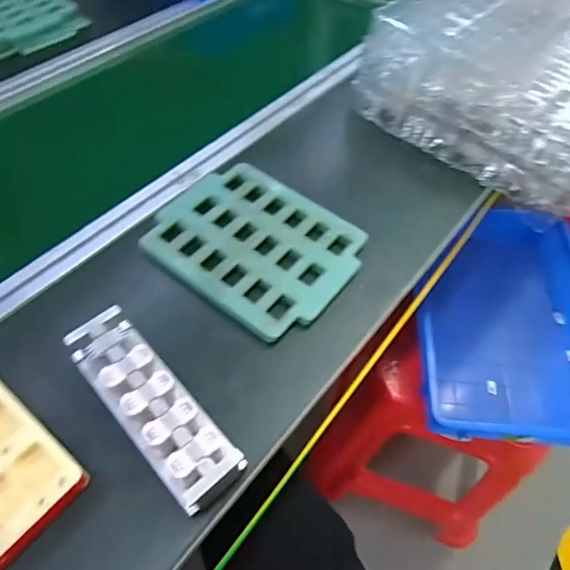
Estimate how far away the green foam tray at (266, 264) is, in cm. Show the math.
Edges: (181, 194), (331, 302)
Real span ≈ 21.5 cm
Span in pixels = √((331 − 181)² + (302 − 194)²) = 185 px
Focal length ≈ 460 px
Distance from the camera = focal length × real span ÷ span in pixels = 460 × 21.5 ÷ 185 = 53.5 cm
